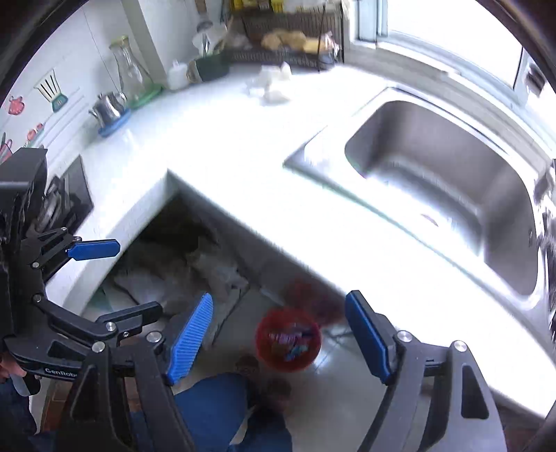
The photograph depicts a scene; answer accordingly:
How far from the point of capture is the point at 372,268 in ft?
0.560

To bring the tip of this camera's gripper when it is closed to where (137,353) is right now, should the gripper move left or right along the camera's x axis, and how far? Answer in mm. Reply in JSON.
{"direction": "left", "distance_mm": 56}

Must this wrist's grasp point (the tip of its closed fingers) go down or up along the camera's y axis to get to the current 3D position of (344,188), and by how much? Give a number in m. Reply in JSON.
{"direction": "up", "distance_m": 0.088}

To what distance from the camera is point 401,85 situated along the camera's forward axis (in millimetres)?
362

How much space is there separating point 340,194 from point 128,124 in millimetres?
589

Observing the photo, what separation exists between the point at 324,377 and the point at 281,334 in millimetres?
309

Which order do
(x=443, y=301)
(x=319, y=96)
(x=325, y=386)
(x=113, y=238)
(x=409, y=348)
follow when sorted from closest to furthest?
(x=409, y=348) → (x=443, y=301) → (x=113, y=238) → (x=319, y=96) → (x=325, y=386)

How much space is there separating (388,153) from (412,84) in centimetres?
23.1

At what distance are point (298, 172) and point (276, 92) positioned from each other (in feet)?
0.620

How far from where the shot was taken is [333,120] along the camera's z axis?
0.280 m

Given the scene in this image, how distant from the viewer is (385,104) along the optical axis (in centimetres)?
30.9

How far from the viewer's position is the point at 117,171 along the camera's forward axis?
0.299 meters

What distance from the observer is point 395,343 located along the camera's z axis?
6.8 cm

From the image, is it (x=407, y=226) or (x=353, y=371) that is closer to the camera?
(x=407, y=226)

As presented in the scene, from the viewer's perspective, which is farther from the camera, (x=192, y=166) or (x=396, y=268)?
(x=192, y=166)

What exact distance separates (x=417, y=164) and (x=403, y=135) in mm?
89

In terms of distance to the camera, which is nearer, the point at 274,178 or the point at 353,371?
the point at 274,178

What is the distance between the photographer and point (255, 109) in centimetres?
32.0

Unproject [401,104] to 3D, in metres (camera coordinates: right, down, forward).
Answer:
(0.268, -0.295, 0.337)

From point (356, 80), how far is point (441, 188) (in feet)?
1.145

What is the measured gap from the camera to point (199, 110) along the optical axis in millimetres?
354

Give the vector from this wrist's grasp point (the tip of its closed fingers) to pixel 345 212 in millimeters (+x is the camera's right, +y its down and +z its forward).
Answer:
(63, -61, 71)

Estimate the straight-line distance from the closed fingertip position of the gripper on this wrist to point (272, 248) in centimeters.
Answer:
7.3

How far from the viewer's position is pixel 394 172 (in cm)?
44.8

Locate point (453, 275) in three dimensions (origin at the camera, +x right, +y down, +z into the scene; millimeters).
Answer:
(172, 38, 154)

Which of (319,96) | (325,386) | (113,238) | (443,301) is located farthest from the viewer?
(325,386)

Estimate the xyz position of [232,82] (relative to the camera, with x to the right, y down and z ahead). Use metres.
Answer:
(-0.119, -0.387, 0.410)
